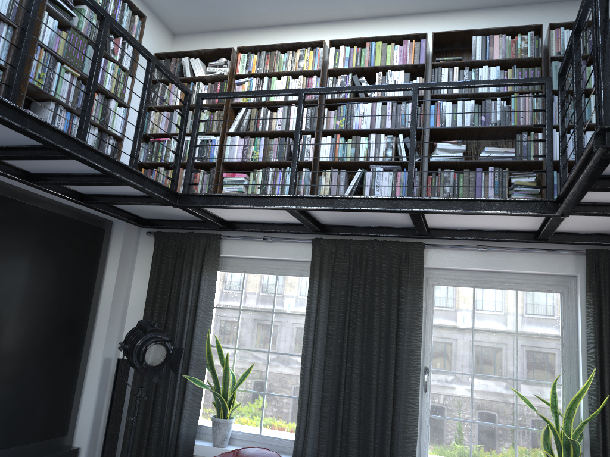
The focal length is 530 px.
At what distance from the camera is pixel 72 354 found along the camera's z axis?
4435 millimetres

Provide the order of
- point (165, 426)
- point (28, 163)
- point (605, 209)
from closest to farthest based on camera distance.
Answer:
point (605, 209) → point (28, 163) → point (165, 426)

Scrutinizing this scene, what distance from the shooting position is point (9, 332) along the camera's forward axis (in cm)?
382

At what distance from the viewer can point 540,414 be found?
3725 mm

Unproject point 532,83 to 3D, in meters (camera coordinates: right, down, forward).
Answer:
(1.49, -0.81, 3.45)

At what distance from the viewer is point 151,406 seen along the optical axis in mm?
4502

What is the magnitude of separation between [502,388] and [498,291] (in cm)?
73

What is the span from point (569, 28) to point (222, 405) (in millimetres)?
4148

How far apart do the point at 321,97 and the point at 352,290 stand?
5.62ft

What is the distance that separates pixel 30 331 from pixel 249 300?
1.76 metres

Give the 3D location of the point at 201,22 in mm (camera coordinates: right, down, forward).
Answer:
(-1051, -1867, 5336)

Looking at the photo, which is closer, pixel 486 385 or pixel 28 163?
pixel 28 163

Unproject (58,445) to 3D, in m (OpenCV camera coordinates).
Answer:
(-2.01, 1.94, 4.29)

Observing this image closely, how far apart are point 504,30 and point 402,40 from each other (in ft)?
2.72

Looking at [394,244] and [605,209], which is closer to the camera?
[605,209]

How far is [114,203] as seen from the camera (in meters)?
4.17

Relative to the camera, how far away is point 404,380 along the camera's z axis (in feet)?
13.0

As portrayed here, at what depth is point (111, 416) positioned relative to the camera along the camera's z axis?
4.45 metres

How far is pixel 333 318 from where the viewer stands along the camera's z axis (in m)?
4.25

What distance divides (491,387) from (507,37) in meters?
2.77

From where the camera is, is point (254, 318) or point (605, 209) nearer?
point (605, 209)

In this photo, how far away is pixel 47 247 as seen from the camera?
4.14 metres

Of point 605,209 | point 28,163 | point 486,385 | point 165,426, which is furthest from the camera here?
point 165,426
